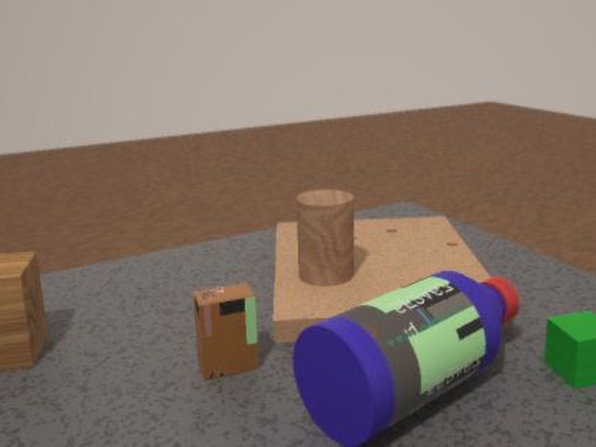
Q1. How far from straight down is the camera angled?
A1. 71°

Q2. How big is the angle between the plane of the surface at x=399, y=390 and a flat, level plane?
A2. 83°

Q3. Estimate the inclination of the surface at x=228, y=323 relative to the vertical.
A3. 0°

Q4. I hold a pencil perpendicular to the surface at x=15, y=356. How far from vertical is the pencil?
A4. 90°

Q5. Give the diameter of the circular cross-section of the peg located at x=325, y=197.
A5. 4.4 centimetres

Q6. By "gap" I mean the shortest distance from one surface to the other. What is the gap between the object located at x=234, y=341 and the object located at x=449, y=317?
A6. 5.3 centimetres

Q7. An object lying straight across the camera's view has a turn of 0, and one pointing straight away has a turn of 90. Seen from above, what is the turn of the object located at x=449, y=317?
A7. 38°

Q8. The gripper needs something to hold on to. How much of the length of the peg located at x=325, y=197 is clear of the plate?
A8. 6.4 centimetres

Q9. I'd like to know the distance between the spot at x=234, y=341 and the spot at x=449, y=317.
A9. 13.6 centimetres

